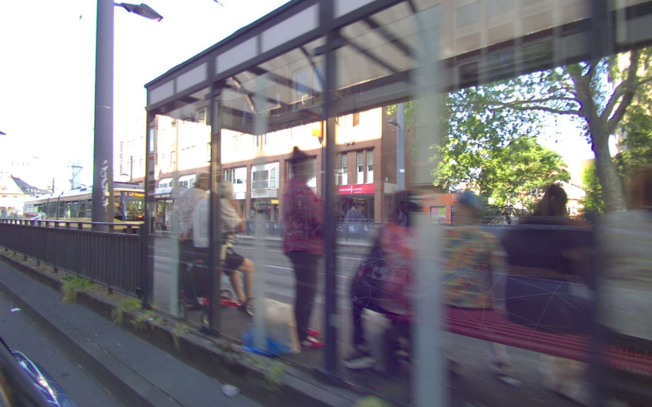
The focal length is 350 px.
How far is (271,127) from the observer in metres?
2.69

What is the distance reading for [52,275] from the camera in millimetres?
6214

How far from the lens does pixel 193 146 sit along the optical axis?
4211 centimetres

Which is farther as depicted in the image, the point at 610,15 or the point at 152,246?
the point at 152,246

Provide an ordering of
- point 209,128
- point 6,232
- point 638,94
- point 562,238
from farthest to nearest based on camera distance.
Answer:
point 6,232, point 209,128, point 562,238, point 638,94

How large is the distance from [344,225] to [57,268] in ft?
35.8

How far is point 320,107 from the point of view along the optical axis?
216cm

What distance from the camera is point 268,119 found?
2.65 meters

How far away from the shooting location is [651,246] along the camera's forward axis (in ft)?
4.94

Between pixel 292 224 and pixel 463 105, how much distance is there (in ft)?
4.89

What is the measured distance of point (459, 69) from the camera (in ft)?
5.78

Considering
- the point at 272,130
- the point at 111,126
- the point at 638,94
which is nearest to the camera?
the point at 638,94

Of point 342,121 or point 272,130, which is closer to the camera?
point 342,121

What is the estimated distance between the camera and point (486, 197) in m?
2.15

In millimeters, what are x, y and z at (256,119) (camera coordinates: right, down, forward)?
(-536, -631, 2715)

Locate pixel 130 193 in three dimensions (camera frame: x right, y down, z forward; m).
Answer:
(-11.69, -0.60, 20.93)

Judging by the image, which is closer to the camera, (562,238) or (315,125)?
(562,238)

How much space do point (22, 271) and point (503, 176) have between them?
2849 centimetres

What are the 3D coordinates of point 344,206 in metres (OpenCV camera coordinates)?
(0.11, 0.02, 2.15)

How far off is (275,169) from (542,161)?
151 ft

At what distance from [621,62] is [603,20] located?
0.22 metres

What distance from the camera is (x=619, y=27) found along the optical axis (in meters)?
1.35

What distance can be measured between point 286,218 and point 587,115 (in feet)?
58.8
